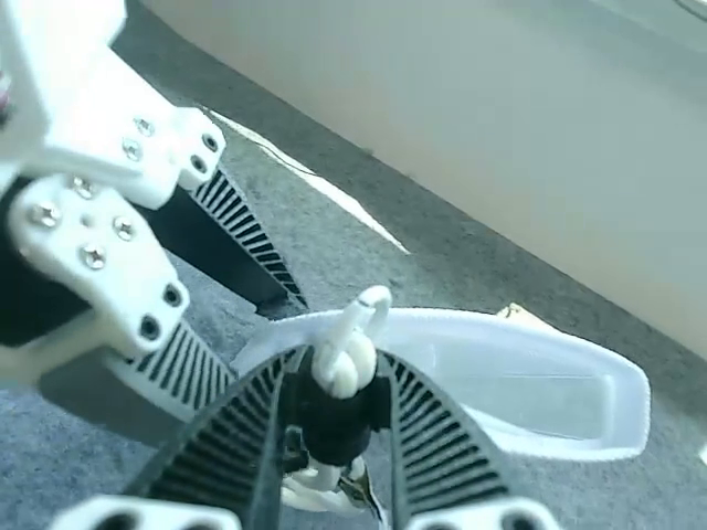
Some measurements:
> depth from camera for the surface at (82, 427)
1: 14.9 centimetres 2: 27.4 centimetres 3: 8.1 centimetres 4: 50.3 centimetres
2
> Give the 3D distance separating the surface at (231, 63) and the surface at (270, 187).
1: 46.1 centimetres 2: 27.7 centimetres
2
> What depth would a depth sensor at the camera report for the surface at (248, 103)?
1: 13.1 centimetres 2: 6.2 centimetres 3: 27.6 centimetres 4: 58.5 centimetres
4
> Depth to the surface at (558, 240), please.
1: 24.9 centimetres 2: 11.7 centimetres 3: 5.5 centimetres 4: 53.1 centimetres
4
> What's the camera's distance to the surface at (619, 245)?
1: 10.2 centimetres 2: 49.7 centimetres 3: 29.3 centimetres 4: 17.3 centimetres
2
